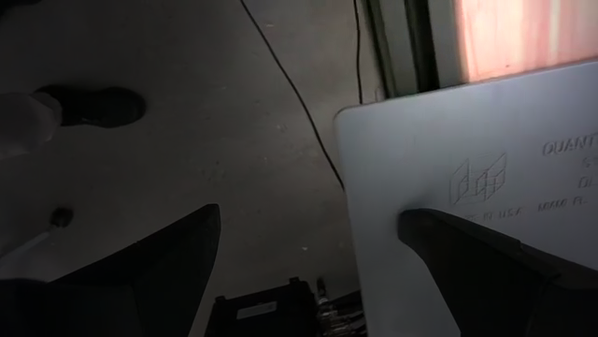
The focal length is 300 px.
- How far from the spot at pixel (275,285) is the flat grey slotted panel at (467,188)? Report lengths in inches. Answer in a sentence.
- The straight-line distance between the flat grey slotted panel at (467,188) and the spot at pixel (275,285) is 47.1 inches.
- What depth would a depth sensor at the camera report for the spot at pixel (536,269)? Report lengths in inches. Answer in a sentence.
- The photo places the spot at pixel (536,269) at a depth of 2.5 inches.
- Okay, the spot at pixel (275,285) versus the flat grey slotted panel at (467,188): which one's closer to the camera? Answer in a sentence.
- Between the spot at pixel (275,285) and the flat grey slotted panel at (467,188), the one more in the foreground is the flat grey slotted panel at (467,188).
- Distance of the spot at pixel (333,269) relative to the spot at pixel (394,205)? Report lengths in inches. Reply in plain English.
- Straight-line distance, the spot at pixel (394,205) to the spot at pixel (333,269): 44.7 inches.
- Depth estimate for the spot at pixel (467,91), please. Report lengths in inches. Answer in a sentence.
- The depth at the spot at pixel (467,91) is 3.7 inches.
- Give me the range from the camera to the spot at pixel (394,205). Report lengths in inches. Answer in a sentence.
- The distance between the lens and the spot at pixel (394,205) is 4.4 inches.
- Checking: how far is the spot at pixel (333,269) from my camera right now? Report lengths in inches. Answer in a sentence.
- The camera's distance to the spot at pixel (333,269) comes out to 46.4 inches.
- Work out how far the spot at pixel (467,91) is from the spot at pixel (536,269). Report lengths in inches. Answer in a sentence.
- In the real scene, the spot at pixel (467,91) and the spot at pixel (536,269) are separated by 2.2 inches, point to point.
